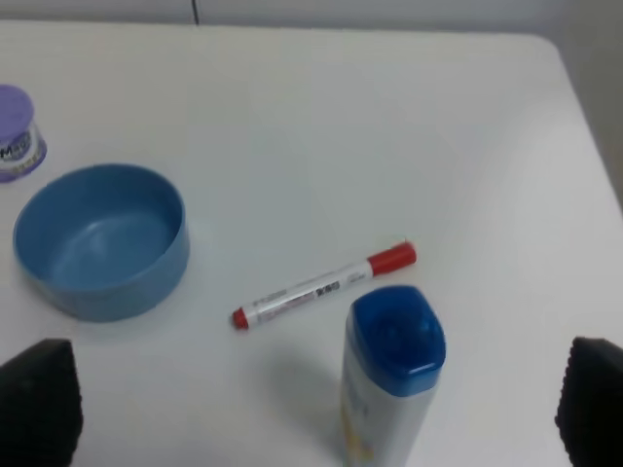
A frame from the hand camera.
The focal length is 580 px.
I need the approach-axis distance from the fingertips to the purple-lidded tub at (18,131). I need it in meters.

0.356

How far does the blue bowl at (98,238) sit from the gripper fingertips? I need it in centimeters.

36.2

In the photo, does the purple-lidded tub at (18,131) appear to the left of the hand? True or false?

True

